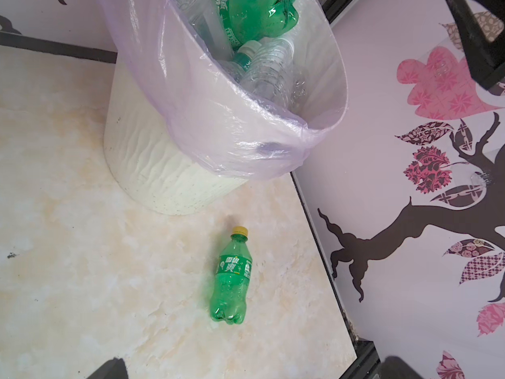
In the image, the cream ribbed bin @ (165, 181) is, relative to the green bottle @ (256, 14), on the left.
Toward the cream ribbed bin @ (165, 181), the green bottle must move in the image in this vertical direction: down.
